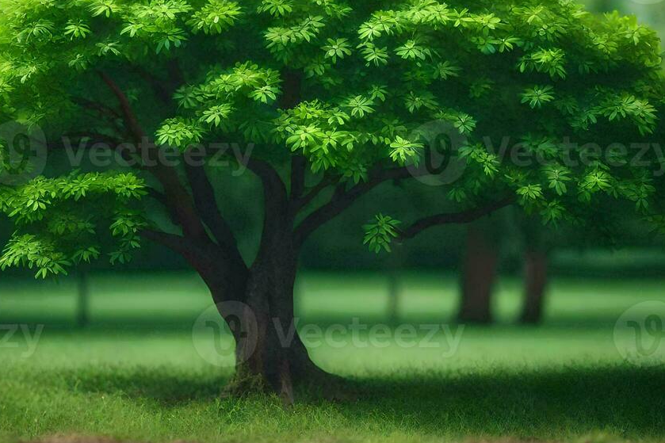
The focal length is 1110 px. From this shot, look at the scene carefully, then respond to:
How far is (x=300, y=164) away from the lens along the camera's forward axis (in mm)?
18098

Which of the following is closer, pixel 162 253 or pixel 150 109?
pixel 150 109

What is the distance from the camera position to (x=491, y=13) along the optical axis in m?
15.9

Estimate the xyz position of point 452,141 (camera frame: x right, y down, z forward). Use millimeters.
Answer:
(1709, -1140, 15894)

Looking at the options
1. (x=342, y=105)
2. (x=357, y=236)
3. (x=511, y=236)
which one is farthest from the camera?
(x=357, y=236)

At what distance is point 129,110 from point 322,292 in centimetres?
4023

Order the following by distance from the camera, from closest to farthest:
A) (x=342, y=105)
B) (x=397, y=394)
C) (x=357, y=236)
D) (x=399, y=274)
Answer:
(x=342, y=105) → (x=397, y=394) → (x=357, y=236) → (x=399, y=274)

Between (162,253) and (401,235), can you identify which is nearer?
(401,235)

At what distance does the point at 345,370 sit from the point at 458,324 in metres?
15.8

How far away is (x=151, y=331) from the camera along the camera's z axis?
35.0 metres

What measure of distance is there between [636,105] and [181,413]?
7843 millimetres

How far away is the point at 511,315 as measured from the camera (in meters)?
45.1

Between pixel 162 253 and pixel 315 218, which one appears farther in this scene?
pixel 162 253

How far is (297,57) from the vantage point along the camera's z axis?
51.6 feet

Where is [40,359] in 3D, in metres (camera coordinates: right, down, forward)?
(-6.16, 2.91, 23.34)

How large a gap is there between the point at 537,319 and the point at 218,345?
15.3m

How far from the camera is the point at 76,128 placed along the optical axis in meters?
17.9

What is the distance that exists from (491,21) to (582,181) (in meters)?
2.60

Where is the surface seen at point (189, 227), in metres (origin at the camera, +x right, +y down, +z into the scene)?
(-2.35, 0.09, 18.29)

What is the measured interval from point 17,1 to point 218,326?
1896 centimetres

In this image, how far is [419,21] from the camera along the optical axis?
15.3 meters

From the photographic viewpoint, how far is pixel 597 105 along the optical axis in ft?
53.4

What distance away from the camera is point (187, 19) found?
605 inches
